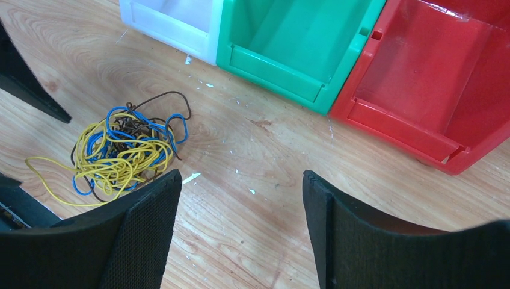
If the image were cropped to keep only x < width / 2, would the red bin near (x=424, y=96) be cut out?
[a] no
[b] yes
b
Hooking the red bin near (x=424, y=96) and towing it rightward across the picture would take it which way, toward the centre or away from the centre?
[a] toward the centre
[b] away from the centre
b
